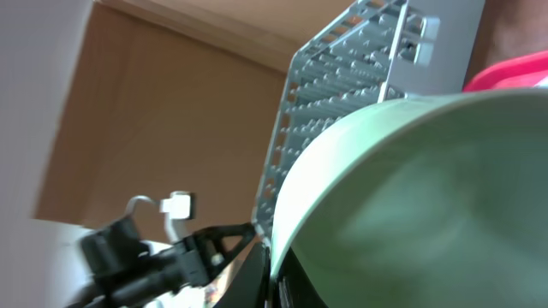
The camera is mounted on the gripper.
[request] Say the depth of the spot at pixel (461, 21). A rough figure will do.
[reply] The spot at pixel (461, 21) lies at roughly 34 cm from the camera.
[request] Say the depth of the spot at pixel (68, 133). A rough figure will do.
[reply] The spot at pixel (68, 133) lies at roughly 81 cm from the camera.
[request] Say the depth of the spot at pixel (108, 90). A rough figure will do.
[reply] The spot at pixel (108, 90) lies at roughly 82 cm from the camera.
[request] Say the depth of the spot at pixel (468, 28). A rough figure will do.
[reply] The spot at pixel (468, 28) lies at roughly 34 cm from the camera.
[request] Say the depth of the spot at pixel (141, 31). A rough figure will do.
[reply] The spot at pixel (141, 31) lies at roughly 82 cm from the camera.
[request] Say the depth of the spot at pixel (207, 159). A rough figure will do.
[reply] The spot at pixel (207, 159) lies at roughly 89 cm from the camera.
